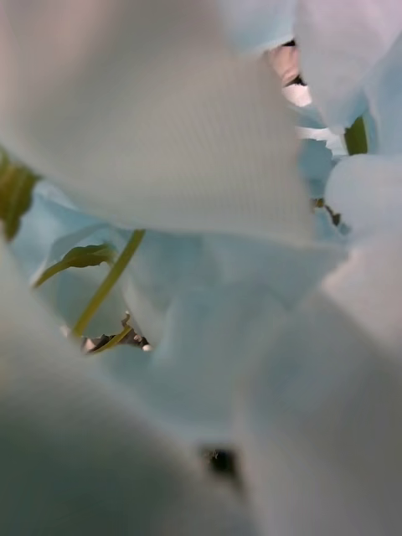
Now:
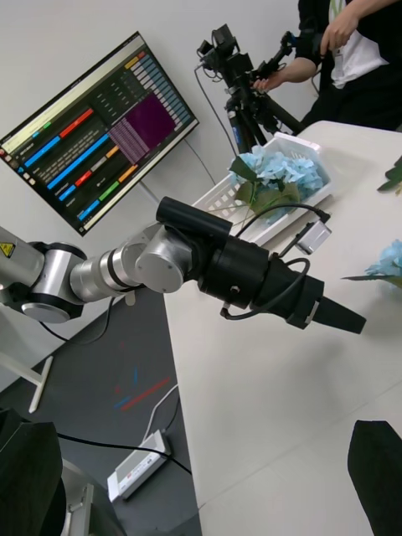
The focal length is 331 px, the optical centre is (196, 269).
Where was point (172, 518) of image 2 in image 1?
out of view
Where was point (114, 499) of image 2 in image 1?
out of view
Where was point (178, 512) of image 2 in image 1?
out of view
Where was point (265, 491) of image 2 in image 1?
out of view
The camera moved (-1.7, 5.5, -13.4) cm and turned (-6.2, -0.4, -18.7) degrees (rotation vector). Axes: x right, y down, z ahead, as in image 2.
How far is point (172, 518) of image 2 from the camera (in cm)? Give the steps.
Match in image 1: out of view, so can't triangulate
Depth ≈ 129.8 cm
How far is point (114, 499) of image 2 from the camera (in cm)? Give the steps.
Match in image 1: out of view, so can't triangulate
Depth ≈ 143.4 cm
